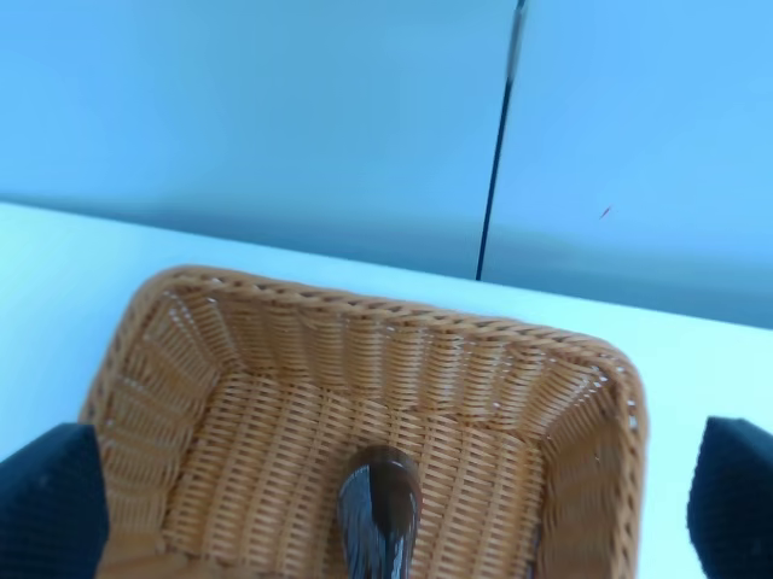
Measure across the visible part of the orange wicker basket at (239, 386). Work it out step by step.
True size ≈ 29.6 cm
Opposite edges: (92, 423), (645, 423)
Size in pixels = 645 - 92 = 553 px
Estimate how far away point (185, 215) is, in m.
0.561
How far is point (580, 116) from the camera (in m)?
0.387
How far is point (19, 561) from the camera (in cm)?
8.5
